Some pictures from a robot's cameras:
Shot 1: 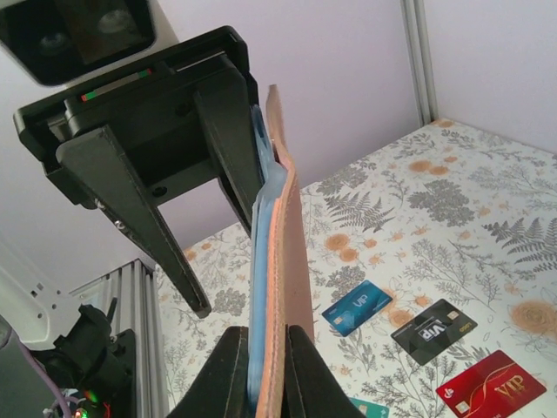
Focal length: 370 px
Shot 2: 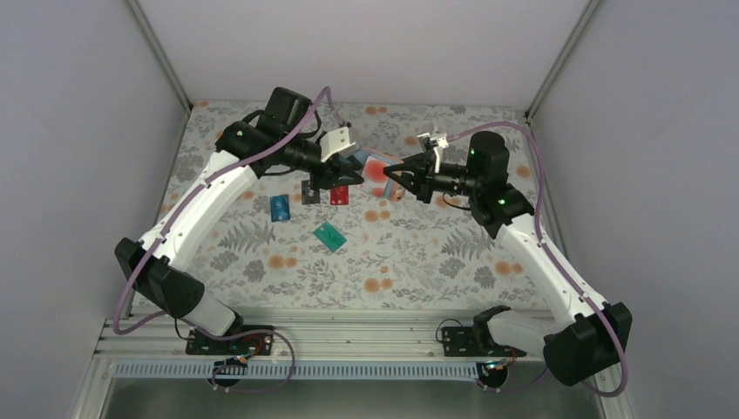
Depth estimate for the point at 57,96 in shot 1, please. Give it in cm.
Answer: 14.4 centimeters.
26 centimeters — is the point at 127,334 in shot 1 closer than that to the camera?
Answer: No.
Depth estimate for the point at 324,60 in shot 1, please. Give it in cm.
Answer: 74.4 centimeters.
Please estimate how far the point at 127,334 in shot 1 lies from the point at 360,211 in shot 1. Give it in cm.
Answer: 45.3 centimeters.
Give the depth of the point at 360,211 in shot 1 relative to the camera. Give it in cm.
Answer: 67.8 centimeters.
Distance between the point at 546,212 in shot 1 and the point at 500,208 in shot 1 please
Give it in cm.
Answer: 5.6 centimeters.
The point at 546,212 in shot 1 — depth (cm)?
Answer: 53.6 centimeters.
